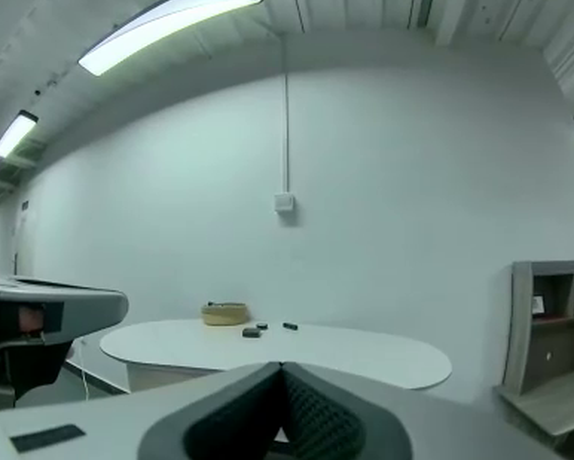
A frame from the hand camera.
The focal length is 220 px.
For this image, determine the depth of point (x=359, y=171). approximately 1067 millimeters
Please verify whether the lens is less than 2200 millimeters from point (x=360, y=207). Yes or no? yes
From the camera's point of view, is point (x=304, y=307) or point (x=185, y=128) farther away? point (x=185, y=128)
Is point (x=375, y=247) nearer the camera than point (x=298, y=45) is? Yes or no? yes
